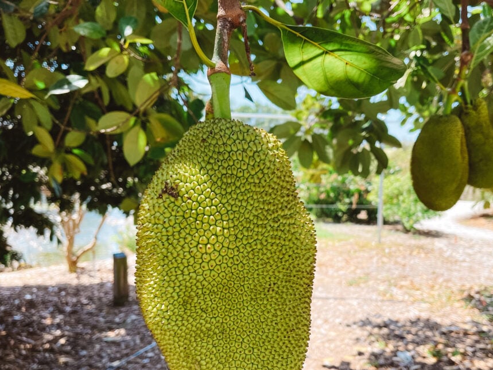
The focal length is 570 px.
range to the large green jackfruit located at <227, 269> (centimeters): 73
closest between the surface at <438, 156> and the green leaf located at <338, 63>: green leaf located at <338, 63>
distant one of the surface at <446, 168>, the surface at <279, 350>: surface at <446, 168>
